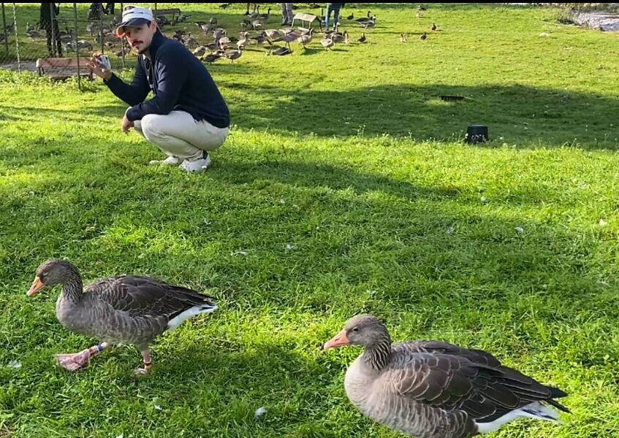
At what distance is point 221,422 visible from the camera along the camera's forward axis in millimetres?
2773

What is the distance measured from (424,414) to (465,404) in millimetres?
171

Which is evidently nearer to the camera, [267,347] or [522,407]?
[522,407]

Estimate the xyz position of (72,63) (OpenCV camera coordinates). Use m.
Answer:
(-5.35, -3.51, 13.83)

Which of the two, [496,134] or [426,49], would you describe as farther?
[426,49]

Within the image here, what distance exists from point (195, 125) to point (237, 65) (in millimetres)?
11539

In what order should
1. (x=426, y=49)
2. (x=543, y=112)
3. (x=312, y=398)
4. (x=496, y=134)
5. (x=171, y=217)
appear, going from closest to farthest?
(x=312, y=398) → (x=171, y=217) → (x=496, y=134) → (x=543, y=112) → (x=426, y=49)

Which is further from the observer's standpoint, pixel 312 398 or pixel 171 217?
pixel 171 217

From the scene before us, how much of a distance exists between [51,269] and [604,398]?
2.74 metres

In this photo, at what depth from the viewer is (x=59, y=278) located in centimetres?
302

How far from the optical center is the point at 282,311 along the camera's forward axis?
363 centimetres

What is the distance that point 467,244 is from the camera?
14.3ft

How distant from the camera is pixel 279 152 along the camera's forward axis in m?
6.79

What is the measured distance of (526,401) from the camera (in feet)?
8.18

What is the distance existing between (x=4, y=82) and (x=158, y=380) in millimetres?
12002

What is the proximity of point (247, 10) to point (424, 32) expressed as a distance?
10161 mm

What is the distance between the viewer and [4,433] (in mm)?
2727

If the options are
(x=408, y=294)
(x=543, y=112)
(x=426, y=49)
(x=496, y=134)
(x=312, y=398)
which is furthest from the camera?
(x=426, y=49)

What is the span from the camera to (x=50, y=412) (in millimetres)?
2871

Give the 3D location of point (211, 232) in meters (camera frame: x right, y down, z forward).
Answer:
(-0.73, 0.10, 4.58)

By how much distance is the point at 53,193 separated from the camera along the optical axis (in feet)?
17.1

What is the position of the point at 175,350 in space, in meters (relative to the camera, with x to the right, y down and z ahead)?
(-0.71, 0.70, 3.26)

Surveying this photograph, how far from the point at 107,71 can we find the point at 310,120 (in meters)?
5.22
